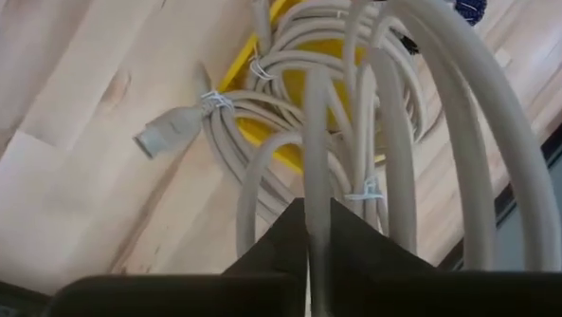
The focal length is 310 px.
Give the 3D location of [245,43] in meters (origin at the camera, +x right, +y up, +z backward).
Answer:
(-0.033, 0.110, -0.294)

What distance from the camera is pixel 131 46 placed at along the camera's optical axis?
278 millimetres

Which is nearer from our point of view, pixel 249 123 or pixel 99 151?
pixel 249 123

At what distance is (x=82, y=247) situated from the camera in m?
0.33

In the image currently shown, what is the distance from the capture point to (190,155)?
1.051 feet

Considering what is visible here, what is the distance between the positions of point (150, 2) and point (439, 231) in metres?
0.44

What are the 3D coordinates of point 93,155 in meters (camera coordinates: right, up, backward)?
(-0.184, 0.003, -0.302)

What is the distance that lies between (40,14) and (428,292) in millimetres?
338

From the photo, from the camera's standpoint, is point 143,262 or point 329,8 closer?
point 329,8

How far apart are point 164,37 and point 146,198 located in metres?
0.16

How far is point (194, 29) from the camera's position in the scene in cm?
28.2

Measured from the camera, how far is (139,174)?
317 mm

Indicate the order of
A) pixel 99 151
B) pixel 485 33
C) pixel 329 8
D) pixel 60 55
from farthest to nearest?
pixel 485 33 → pixel 99 151 → pixel 60 55 → pixel 329 8

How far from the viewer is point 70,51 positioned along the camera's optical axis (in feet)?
0.89

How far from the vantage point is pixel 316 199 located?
0.277 feet

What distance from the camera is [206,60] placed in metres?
0.29

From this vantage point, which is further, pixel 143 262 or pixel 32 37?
pixel 143 262

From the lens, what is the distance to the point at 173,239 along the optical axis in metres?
0.35

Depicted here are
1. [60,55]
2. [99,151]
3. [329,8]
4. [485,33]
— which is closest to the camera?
[329,8]

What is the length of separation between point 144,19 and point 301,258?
282 millimetres

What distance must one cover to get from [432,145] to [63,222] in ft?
1.39

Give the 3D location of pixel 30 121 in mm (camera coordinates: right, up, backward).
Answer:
(-229, 34, -282)

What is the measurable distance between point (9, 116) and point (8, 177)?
0.06 meters
